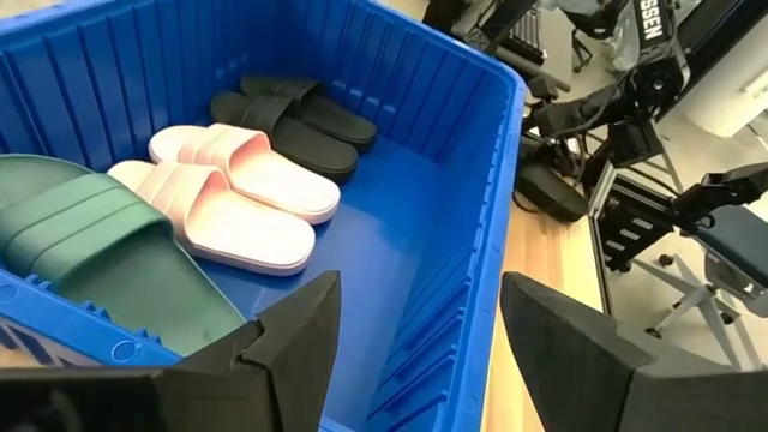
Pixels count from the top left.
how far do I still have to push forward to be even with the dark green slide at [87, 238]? 15.4 centimeters
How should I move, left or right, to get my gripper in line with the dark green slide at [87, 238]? left
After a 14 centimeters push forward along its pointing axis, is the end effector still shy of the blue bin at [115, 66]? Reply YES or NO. YES
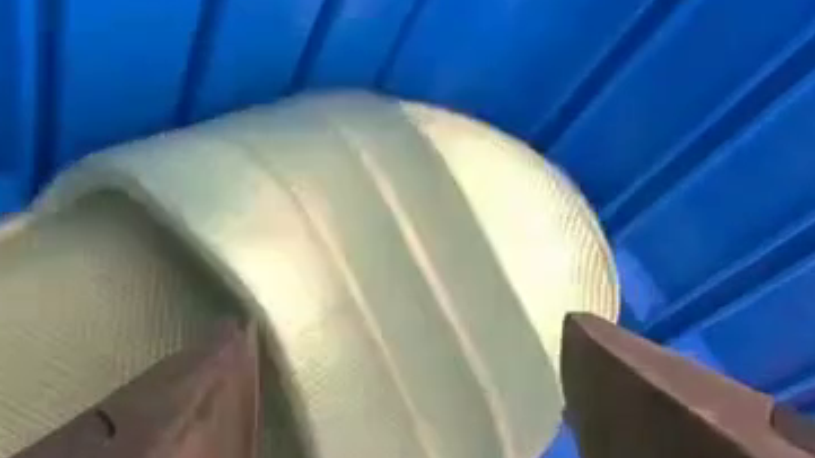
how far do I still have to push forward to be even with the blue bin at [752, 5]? 6.5 centimeters
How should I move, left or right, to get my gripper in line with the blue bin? right
